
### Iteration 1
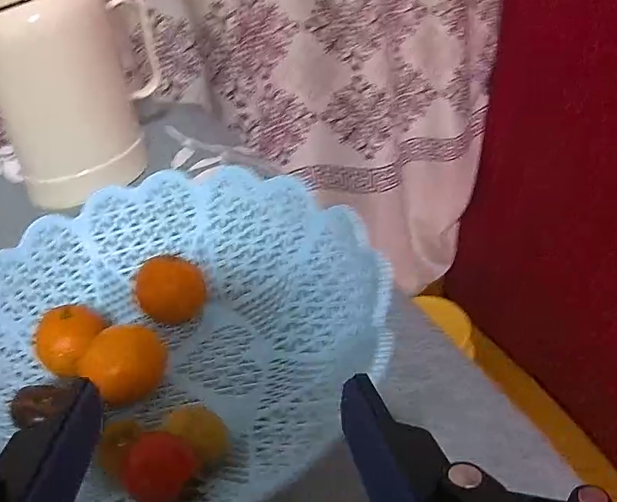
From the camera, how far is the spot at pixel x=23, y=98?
31.2 cm
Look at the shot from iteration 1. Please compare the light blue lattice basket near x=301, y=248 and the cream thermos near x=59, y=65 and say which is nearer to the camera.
the light blue lattice basket
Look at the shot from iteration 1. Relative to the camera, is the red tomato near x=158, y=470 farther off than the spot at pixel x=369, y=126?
no

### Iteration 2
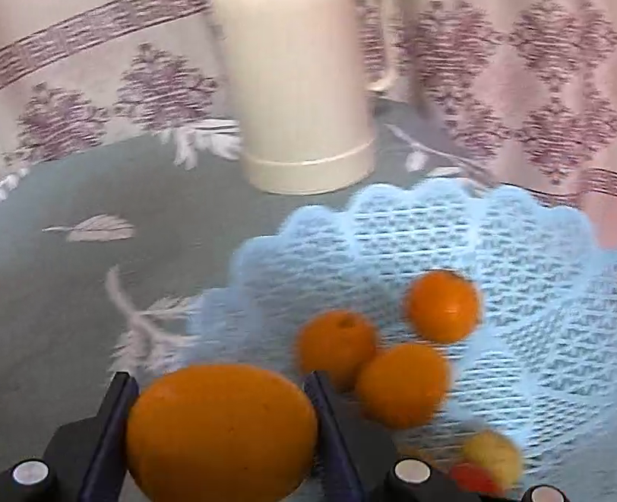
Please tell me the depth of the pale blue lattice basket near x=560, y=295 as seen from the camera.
22.2 cm
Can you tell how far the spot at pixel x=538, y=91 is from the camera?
64.9 cm
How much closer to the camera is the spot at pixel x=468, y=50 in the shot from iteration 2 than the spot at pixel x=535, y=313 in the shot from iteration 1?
33.3 cm
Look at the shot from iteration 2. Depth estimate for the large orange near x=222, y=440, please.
8.8 cm
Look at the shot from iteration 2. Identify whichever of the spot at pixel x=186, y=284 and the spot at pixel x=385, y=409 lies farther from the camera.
the spot at pixel x=186, y=284
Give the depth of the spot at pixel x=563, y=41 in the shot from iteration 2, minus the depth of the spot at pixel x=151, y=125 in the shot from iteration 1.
10.0 cm
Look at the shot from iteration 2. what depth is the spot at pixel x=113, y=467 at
8.1 cm
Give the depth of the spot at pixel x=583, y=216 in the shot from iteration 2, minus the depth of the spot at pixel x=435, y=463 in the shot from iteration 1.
13.3 cm
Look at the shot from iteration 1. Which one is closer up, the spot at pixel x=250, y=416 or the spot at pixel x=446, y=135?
the spot at pixel x=250, y=416
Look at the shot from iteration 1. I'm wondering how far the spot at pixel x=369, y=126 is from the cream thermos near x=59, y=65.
55.8 cm
